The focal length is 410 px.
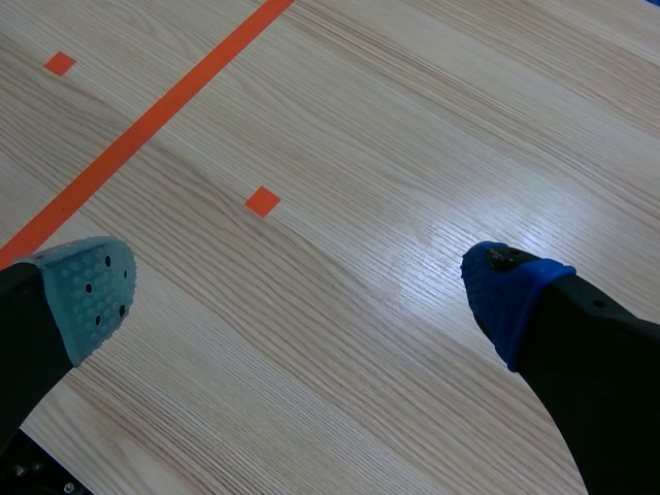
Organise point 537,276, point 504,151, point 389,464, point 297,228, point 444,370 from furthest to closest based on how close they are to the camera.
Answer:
point 504,151
point 297,228
point 444,370
point 389,464
point 537,276

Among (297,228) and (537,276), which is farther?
(297,228)

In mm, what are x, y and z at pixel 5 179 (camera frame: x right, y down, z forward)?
(-248, -49, 298)

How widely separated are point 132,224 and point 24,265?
229 millimetres

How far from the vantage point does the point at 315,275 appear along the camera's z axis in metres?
0.288

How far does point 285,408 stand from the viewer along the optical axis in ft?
0.844

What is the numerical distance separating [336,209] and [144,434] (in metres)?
0.196

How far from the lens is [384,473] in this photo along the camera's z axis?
0.247 m

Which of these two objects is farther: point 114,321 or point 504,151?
point 504,151

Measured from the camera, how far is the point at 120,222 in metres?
0.293

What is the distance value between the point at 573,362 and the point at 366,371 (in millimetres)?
202

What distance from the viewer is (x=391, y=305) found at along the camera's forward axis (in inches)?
11.16

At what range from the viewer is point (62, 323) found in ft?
0.280

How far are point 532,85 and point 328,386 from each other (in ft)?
1.019

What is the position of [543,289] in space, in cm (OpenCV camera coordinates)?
(4.3, 0.9, 8.4)

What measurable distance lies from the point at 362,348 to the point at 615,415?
0.211 metres

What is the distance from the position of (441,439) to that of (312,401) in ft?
0.281

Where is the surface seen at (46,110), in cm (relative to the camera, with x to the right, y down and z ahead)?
(-23.3, -10.8, 32.0)

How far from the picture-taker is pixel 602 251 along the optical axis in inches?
12.05

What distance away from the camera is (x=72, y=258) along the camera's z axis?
86mm

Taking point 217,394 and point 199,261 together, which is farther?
point 199,261

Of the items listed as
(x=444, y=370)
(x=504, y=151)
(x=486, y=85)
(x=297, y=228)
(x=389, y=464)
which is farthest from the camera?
(x=486, y=85)

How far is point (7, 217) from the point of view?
0.289 meters
